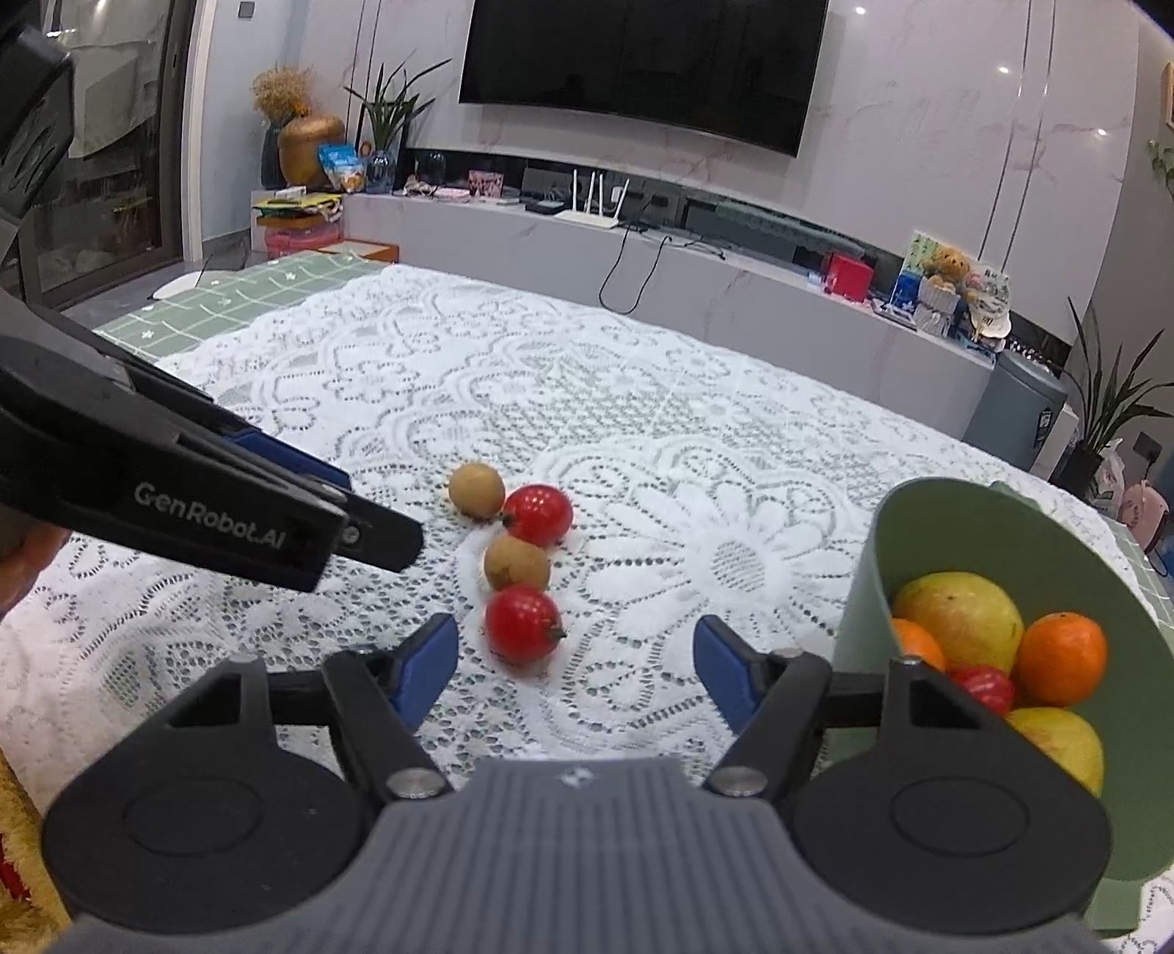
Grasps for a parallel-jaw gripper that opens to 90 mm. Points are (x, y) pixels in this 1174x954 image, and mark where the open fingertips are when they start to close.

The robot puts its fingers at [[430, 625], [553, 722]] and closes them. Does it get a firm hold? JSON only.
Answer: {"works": false, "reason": "slips"}

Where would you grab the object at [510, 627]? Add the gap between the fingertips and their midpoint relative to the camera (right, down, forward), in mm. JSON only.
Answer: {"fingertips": [[455, 630], [588, 648]], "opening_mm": 52, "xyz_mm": [-21, 56, 204]}

